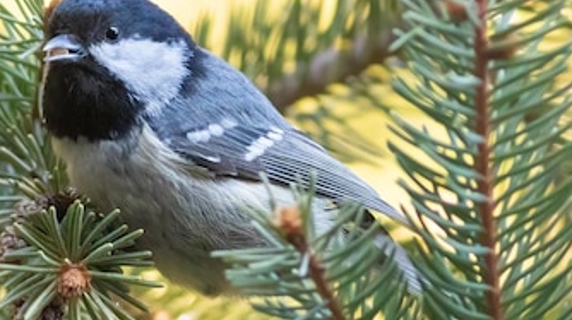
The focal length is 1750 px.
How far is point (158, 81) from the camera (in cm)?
45.2
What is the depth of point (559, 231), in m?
0.31
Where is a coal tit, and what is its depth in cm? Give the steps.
Pixel: (175, 137)
Edges: (48, 35), (415, 281)
Size in the image = sqrt((415 - 48)^2 + (281 - 35)^2) = 442 px
Real size: about 11.0 cm
Distance = focal length * real size / size in the image = 1750 * 11.0 / 442 = 43.6 cm
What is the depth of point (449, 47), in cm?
30.1
